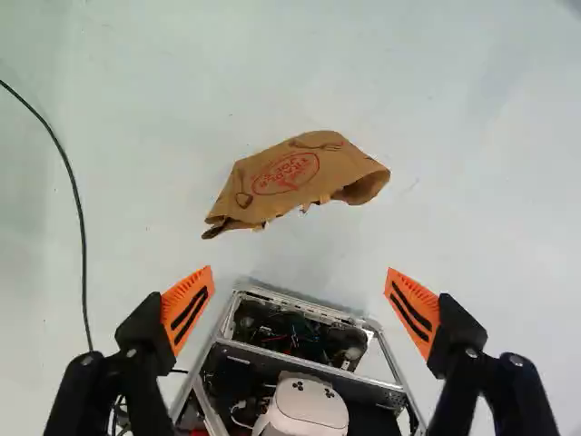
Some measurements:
Based on this photo, what's the distance between the point at (231, 342) and the point at (163, 120)? In mm, please. about 673 millimeters
Which is nearer to us in this shot, the point at (163, 120) or the point at (220, 371)? the point at (220, 371)
Along the viewing direction, how far away is the point at (51, 247)? In mm, please. about 798 millimeters
How far away does the point at (231, 342) sit from the point where this was shot? In mm, please. about 518 millimeters
If I'm looking through this camera, how far away is the point at (136, 180)? In mm, please. about 721 millimeters
